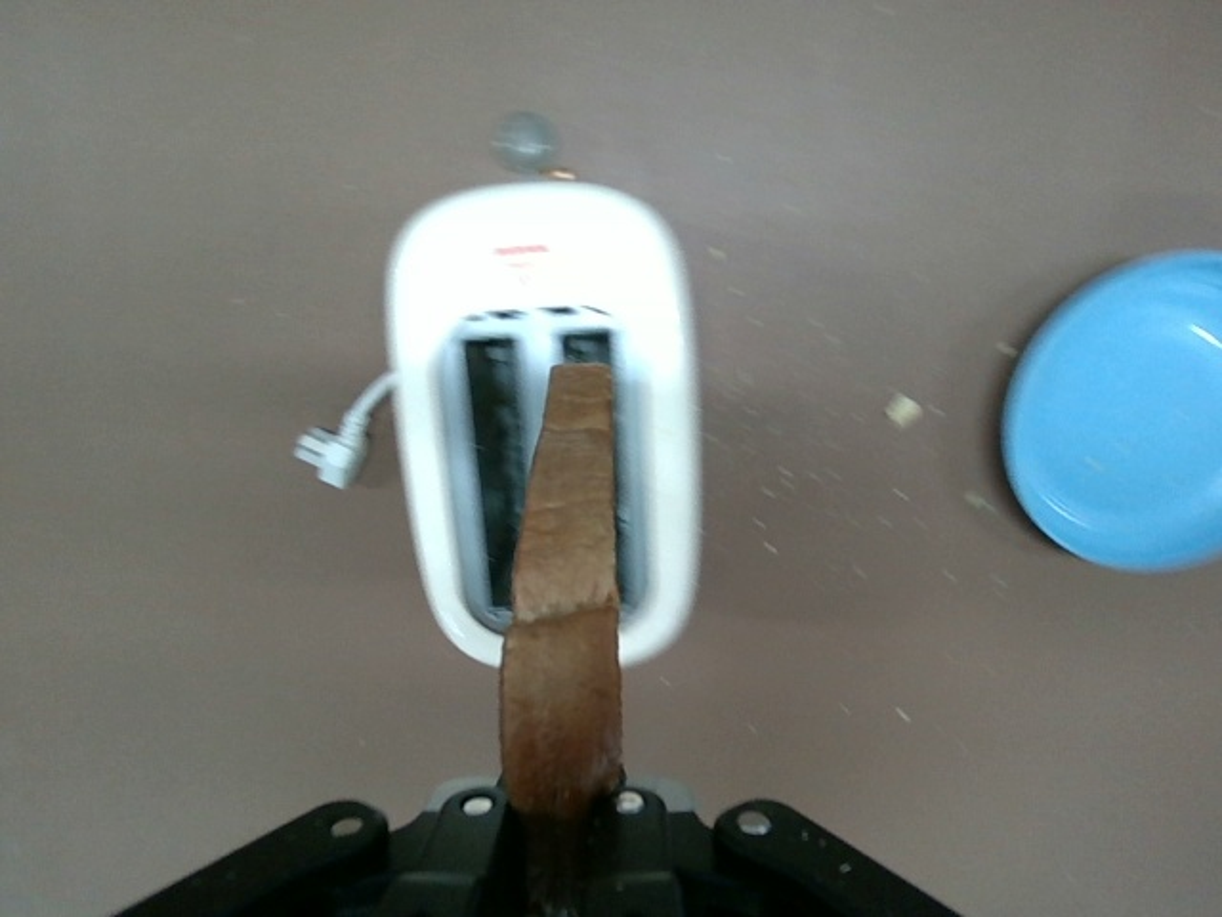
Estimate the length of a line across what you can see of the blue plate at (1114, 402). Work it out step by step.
Real size ≈ 19.1 cm
Edge pixels: (1112, 272), (1112, 566)
Size in pixels = 566 − 272 = 294 px
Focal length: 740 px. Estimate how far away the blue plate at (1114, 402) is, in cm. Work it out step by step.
Depth = focal length × real size / size in pixels = 740 × 19.1 / 294 = 48.1 cm
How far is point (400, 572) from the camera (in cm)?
51.0
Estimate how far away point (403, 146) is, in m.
0.437
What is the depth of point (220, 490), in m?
0.495
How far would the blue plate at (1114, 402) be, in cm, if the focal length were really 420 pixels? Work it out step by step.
Depth = focal length × real size / size in pixels = 420 × 19.1 / 294 = 27.3 cm
